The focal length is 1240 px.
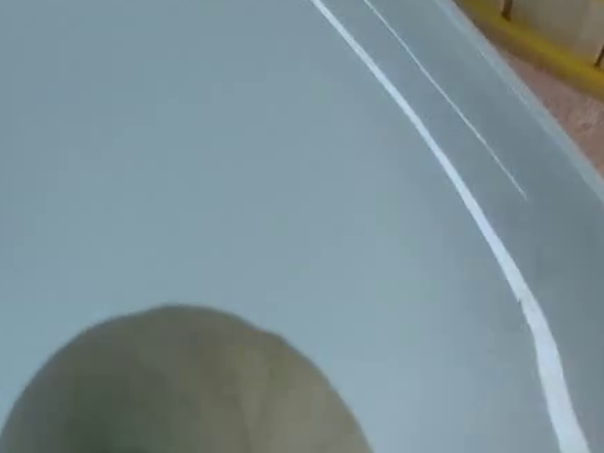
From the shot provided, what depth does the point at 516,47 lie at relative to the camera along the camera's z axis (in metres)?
0.249

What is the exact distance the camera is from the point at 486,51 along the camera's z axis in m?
0.238

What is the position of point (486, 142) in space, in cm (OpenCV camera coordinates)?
(3.4, -1.6, 23.8)

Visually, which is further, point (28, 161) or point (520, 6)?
point (28, 161)

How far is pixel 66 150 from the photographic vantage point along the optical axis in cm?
26.1

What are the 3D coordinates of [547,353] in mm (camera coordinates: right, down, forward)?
(45, 24, 237)

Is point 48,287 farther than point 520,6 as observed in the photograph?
Yes

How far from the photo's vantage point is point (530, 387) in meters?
0.238

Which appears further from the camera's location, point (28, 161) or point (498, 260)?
point (28, 161)

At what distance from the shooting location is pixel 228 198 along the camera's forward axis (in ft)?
0.835

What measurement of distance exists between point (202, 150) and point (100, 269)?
33 millimetres

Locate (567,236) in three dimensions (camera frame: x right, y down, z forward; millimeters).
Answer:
(47, 2, 232)

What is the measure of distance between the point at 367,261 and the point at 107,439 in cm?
13.6

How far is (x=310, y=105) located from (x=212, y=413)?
0.144 meters

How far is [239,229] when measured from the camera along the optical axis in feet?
0.830

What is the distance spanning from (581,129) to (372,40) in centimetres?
4.4

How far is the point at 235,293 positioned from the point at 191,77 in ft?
0.151

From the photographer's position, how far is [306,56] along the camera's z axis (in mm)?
253

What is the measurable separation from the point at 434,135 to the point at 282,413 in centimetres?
13.2

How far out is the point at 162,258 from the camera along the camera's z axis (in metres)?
0.254

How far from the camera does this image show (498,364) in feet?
0.786
